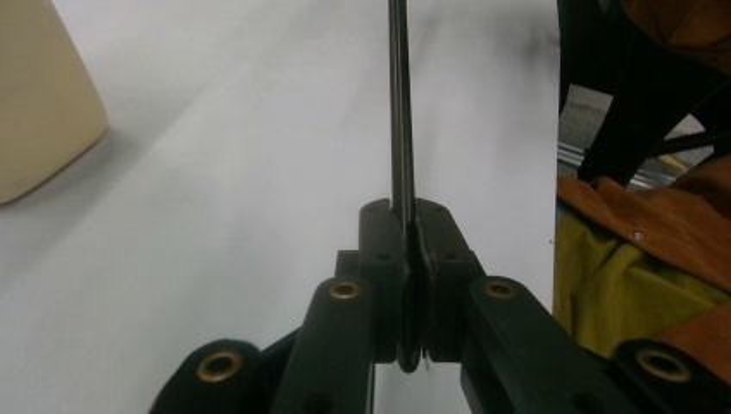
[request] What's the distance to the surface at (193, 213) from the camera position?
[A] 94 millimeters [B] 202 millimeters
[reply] [B] 202 millimeters
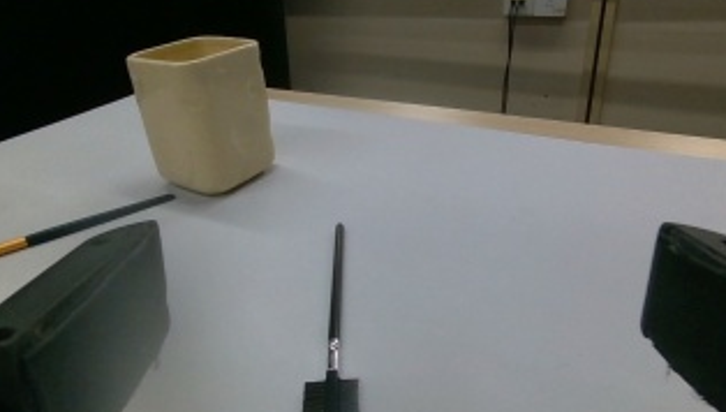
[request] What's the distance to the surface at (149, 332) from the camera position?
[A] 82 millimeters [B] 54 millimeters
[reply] [A] 82 millimeters
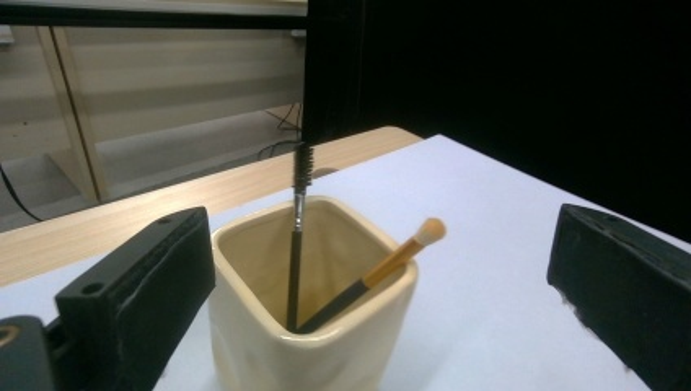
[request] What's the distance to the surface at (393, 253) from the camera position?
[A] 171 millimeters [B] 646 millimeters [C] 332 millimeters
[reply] [A] 171 millimeters
